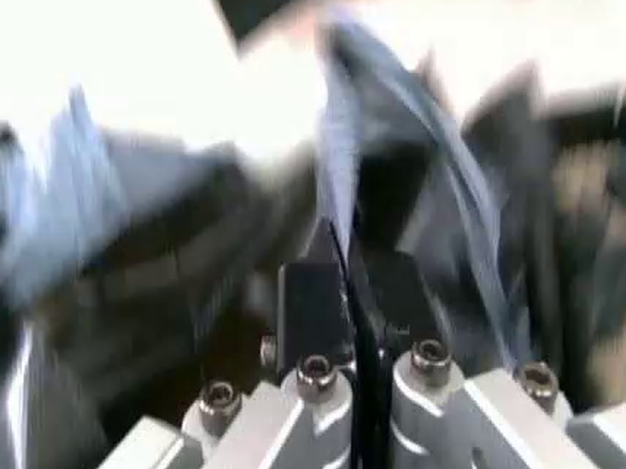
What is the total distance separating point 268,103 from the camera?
0.564 m

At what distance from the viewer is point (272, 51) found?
20.27 inches

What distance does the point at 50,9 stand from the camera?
0.539 meters

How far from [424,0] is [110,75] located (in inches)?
15.22

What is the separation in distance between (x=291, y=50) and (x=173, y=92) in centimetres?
16.9

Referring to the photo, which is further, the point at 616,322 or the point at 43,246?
the point at 616,322

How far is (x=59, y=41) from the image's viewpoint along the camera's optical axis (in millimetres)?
567

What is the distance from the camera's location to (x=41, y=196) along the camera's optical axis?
0.705ft

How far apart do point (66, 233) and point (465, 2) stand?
1.215ft

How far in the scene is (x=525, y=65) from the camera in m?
0.463

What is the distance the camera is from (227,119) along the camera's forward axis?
595mm

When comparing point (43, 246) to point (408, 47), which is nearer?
point (43, 246)

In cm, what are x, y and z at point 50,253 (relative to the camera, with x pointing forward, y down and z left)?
(21.7, 0.7, 12.4)

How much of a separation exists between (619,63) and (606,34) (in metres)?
0.029

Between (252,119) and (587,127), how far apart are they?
14.33 inches

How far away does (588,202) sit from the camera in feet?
1.539

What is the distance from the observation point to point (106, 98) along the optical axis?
61.7 cm

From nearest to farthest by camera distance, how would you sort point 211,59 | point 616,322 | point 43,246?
point 43,246
point 616,322
point 211,59

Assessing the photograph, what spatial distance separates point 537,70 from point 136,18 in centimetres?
42.1

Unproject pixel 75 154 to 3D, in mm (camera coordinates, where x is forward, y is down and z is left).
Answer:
(217, -28, 112)

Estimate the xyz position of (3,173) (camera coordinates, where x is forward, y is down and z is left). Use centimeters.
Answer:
(21.6, -2.2, 14.7)

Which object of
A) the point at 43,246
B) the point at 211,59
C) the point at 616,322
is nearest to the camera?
the point at 43,246
